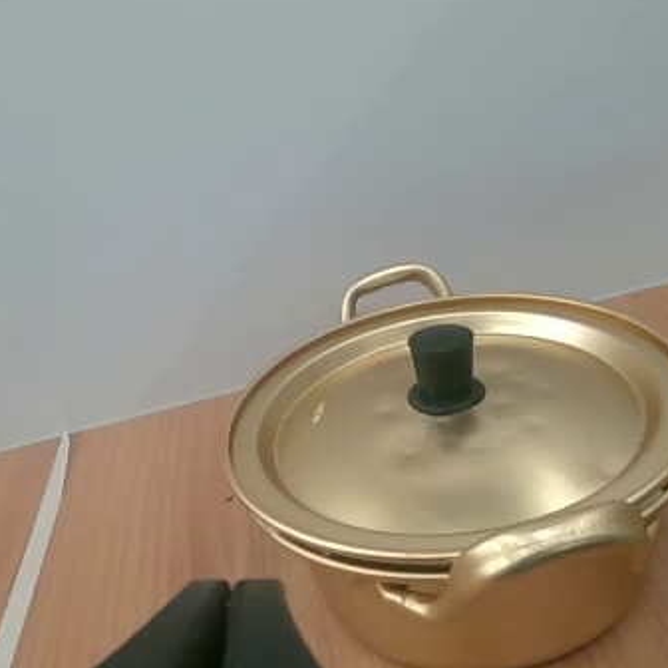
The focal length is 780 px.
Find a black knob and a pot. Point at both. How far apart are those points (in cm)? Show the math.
Black knob: pixel (444, 388), depth ~ 27.5 cm
Pot: pixel (472, 458), depth ~ 25.7 cm
Difference in the image plane ~ 2.5 cm
Depth difference = 27.5 - 25.7 = 1.8 cm
Straight-line distance = sqrt(difference in the image plane**2 + depth difference**2) = sqrt(2.5**2 + 1.8**2) = 3.1 cm
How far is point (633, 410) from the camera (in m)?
0.267
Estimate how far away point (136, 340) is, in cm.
48.0
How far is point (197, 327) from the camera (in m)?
0.480
